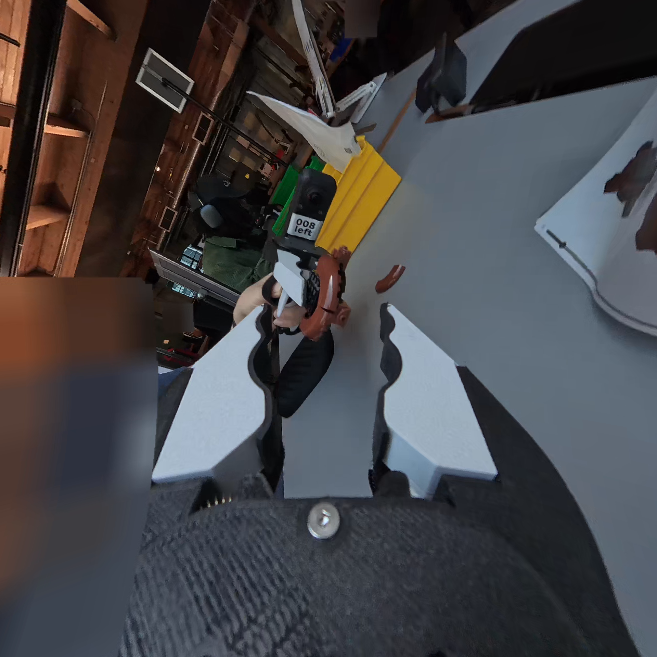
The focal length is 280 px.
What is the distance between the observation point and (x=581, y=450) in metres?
0.158

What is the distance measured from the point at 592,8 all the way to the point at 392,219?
0.290 metres

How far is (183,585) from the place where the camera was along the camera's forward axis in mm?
43

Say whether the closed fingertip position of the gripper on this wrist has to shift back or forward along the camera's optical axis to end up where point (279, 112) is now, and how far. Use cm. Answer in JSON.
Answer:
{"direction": "forward", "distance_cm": 38.3}

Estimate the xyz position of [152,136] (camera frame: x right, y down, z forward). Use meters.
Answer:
(-2.626, -2.866, 4.111)

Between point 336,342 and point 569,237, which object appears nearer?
point 569,237

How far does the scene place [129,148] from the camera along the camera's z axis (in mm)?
4121

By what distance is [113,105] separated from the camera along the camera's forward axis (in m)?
3.835

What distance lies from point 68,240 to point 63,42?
257.4 centimetres

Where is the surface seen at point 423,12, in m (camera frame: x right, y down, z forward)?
(1.106, -3.686, 3.211)

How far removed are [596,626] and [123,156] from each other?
5798 mm

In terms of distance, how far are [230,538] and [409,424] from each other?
4.7 cm

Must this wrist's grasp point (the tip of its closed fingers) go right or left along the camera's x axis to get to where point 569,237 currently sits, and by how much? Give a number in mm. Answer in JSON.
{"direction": "right", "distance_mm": 186}

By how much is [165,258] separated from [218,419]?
2.688 feet

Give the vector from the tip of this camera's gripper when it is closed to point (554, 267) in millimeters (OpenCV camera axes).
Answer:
(176, -34, 60)

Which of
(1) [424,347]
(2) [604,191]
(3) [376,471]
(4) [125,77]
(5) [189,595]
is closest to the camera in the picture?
(5) [189,595]

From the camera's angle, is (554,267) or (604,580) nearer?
(604,580)

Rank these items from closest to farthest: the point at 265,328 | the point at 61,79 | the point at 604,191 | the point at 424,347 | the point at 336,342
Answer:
the point at 424,347, the point at 265,328, the point at 604,191, the point at 336,342, the point at 61,79

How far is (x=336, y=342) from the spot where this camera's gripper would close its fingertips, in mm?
318

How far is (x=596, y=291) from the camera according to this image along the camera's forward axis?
6.84 inches

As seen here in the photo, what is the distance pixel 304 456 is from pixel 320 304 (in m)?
0.291

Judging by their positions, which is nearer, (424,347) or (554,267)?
(424,347)

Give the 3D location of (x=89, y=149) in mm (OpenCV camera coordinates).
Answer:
(-3469, -2604, 4007)

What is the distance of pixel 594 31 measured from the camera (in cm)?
27.3

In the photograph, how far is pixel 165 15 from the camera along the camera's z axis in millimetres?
3517

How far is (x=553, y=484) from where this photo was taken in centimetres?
5.9

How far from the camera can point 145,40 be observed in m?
3.592
